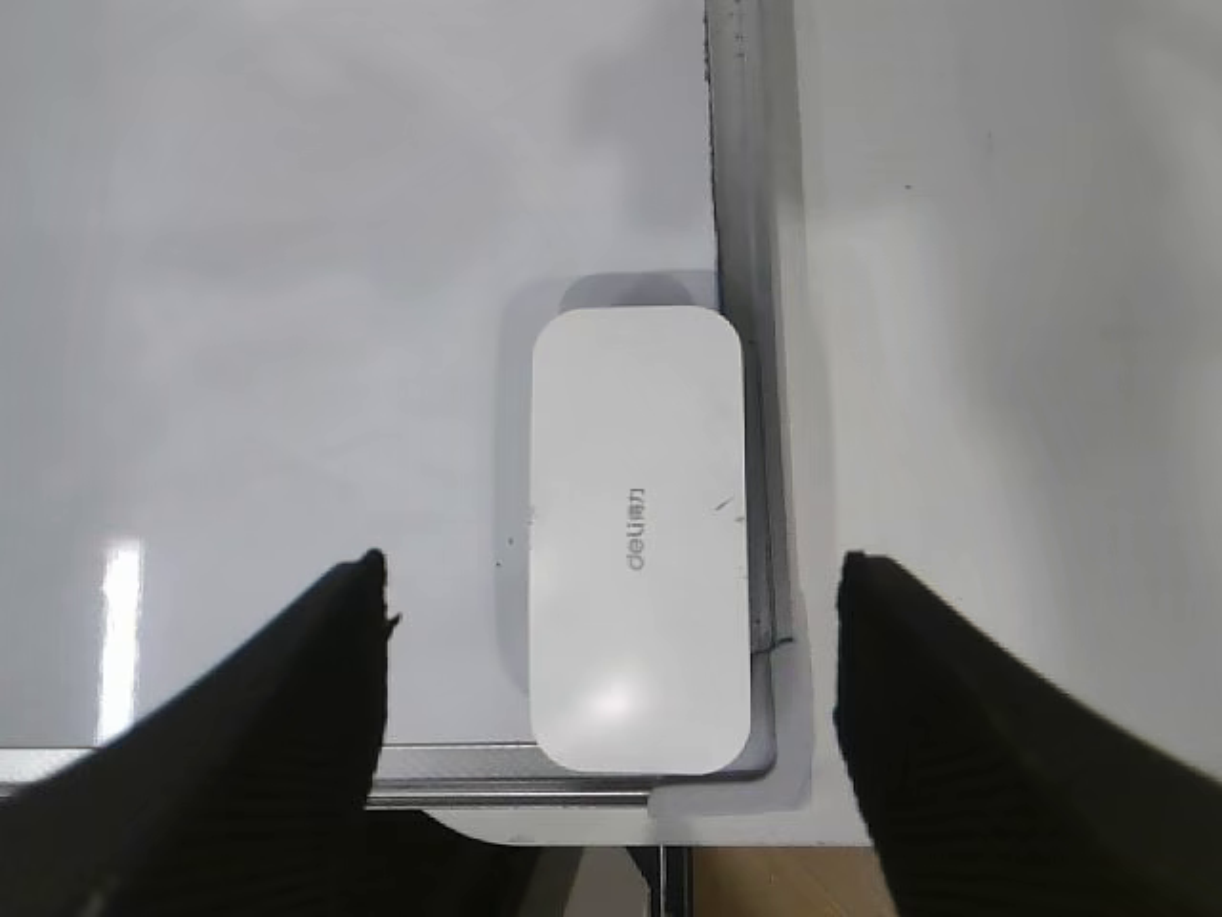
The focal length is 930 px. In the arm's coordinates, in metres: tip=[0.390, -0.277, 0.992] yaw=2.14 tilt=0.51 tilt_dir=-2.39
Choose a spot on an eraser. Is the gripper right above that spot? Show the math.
Eraser: pixel (634, 541)
Spot straight below the gripper: (648, 549)
Offset right in the image ≈ -0.004 m
Offset up in the image ≈ 0.003 m
Image right, in the arm's axes = (cos(yaw), sin(yaw)) = (cos(2.14), sin(2.14)) = (-0.539, 0.842)
Image up, in the arm's axes = (-sin(yaw), cos(yaw)) = (-0.842, -0.539)
Move = offset right × image right + offset up × image up = -0.004 × (-0.539, 0.842) + 0.003 × (-0.842, -0.539) = (0.000, -0.005) m
Goal = tip + move = (0.390, -0.277) + (0.000, -0.005) = (0.390, -0.282) m
Distance to move = √(0.000² + (-0.005)²) = 0.005 m
Lined up (within 0.02 m)? 0.005 < 0.02, so yes
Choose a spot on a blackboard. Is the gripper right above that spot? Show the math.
Blackboard: pixel (640, 421)
Spot straight below the gripper: (648, 549)
Offset right in the image ≈ -0.002 m
Offset up in the image ≈ 0.037 m
Image right, in the arm's axes = (cos(yaw), sin(yaw)) = (cos(2.14), sin(2.14)) = (-0.539, 0.842)
Image up, in the arm's axes = (-sin(yaw), cos(yaw)) = (-0.842, -0.539)
Move = offset right × image right + offset up × image up = -0.002 × (-0.539, 0.842) + 0.037 × (-0.842, -0.539) = (-0.030, -0.022) m
Goal = tip + move = (0.390, -0.277) + (-0.030, -0.022) = (0.360, -0.299) m
Distance to move = √((-0.030)² + (-0.022)²) = 0.037 m
Lined up (within 0.02 m)? 0.037 ≥ 0.02, so no
